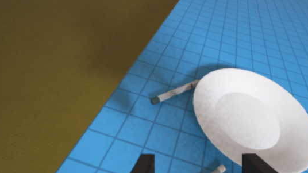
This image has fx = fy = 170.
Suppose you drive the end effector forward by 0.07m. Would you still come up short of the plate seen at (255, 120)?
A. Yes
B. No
A
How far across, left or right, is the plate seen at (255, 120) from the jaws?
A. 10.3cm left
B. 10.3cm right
B
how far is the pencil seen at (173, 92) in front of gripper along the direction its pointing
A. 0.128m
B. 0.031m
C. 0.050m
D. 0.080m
A
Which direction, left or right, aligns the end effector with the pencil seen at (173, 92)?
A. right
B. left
B
